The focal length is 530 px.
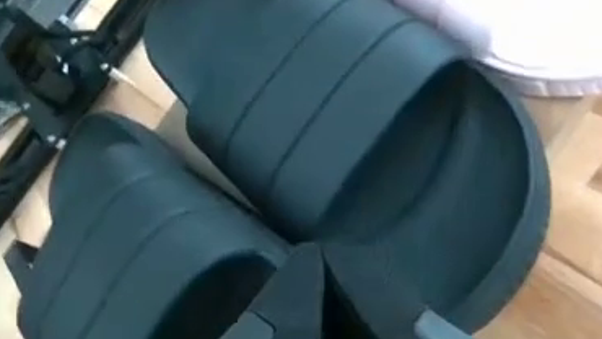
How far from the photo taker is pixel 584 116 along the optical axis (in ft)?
1.118

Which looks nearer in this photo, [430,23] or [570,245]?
[430,23]

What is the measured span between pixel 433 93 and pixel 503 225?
2.03 inches

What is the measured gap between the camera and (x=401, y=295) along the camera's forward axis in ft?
0.264

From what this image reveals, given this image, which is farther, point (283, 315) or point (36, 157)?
point (36, 157)

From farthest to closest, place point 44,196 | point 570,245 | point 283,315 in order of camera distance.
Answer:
point 44,196
point 570,245
point 283,315

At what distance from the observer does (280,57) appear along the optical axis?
0.628 ft

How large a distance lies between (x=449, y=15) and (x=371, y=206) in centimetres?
7.2

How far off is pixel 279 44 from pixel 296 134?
0.036 metres

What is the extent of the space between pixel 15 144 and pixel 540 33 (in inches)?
26.35

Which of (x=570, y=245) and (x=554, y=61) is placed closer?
(x=554, y=61)

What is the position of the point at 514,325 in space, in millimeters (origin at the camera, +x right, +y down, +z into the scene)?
(124, 90, 311)

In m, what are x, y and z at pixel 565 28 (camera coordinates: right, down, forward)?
(0.088, -0.047, 0.180)

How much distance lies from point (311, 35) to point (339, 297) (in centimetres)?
12.7

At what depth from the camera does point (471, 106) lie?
18.6 cm

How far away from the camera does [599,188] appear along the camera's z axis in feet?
1.048

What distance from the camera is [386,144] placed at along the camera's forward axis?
0.607ft

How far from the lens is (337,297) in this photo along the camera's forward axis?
8.4cm

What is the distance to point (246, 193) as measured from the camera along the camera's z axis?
0.632 feet

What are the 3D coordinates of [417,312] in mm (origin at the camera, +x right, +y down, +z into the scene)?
(16, 20, 75)

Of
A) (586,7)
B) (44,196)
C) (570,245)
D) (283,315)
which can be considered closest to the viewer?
(283,315)

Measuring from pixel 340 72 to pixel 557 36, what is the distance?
7.3 centimetres

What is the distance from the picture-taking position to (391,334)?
68mm
